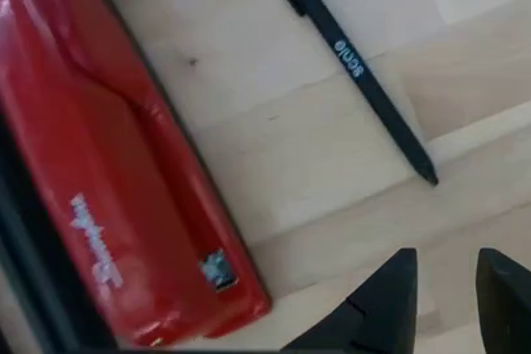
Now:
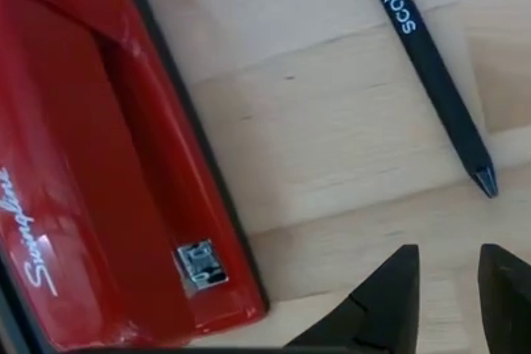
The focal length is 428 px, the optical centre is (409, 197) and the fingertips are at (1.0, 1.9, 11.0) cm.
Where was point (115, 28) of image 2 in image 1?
[140, 95]
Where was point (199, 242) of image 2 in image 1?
[216, 257]
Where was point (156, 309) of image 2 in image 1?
[190, 309]
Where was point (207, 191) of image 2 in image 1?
[218, 215]
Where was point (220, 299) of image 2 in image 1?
[233, 300]
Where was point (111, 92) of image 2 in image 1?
[143, 141]
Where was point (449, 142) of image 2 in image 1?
[399, 151]
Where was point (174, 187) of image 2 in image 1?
[193, 213]
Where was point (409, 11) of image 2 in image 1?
[357, 60]
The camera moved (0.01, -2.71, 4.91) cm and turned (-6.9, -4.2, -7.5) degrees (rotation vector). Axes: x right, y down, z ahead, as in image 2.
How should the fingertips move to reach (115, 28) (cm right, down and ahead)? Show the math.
Same point in image 1: (140, 95)
Lens distortion: small
With the camera's turn undone = (140, 95) rotated by (6.9, 4.2, 7.5) degrees = (191, 11)
Disparity in x = 191 − 115 = 76 px
Pixels from centre = 191 − 409 = -218 px
Depth = (focal length × move right − pixels from centre × move ahead) ÷ disparity = (428 × 0.01 − (-218) × 4.91) ÷ 76 = (4.28 − (-1070.38)) ÷ 76 = 1074.66 ÷ 76 = 14.1 cm
Right of the camera = (x − centre x) × depth ÷ focal length = (115 − 409) × 14.1 ÷ 428 = -9.7 cm
Down from the camera = (y − centre y) × depth ÷ focal length = (28 − 197) × 14.1 ÷ 428 = -5.6 cm
Offset = (right, down, depth) − fingertips = (-9.7, -5.6, 14.1) − (1.0, 1.9, 11.0) = (-10.7, -7.5, 3.1) cm
If I closed now, would that point be between the fingertips? no
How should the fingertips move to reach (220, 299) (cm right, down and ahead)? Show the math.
Same point in image 1: (233, 300)
Lens distortion: small
With the camera's turn undone = (233, 300) rotated by (6.9, 4.2, 7.5) degrees = (263, 224)
Disparity in y = 224 − 299 = -75 px
Pixels from centre = 224 − 197 = 27 px
Depth = (focal length × move down − pixels from centre × move ahead) ÷ disparity = (428 × (-2.71) − 27 × 4.91) ÷ (-75) = (-1159.88 − 132.57) ÷ (-75) = -1292.45 ÷ (-75) = 17.2 cm
Right of the camera = (x − centre x) × depth ÷ focal length = (220 − 409) × 17.2 ÷ 428 = -7.6 cm
Down from the camera = (y − centre y) × depth ÷ focal length = (299 − 197) × 17.2 ÷ 428 = 4.1 cm
Offset = (right, down, depth) − fingertips = (-7.6, 4.1, 17.2) − (1.0, 1.9, 11.0) = (-8.6, 2.2, 6.2) cm
If I closed now, would that point be between the fingertips? no
